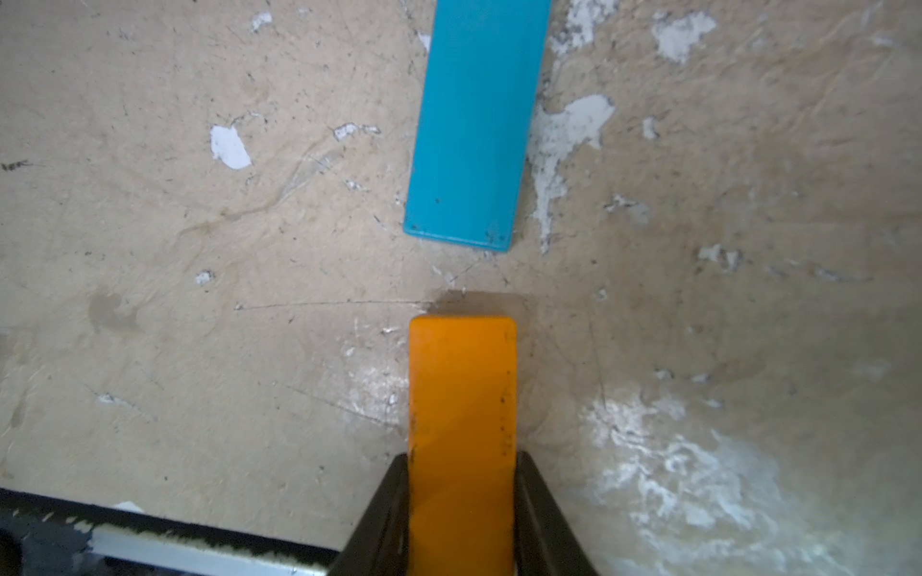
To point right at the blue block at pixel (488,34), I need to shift 0.7 cm to the right and 10.5 cm up.
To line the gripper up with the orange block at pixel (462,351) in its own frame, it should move 0.1 cm to the right and 3.5 cm up.
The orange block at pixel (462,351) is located 3.6 cm from the end effector's fingertips.
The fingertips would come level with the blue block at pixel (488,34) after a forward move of 3.7 cm.
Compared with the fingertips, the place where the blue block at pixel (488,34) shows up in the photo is higher.
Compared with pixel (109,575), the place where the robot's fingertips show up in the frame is higher.
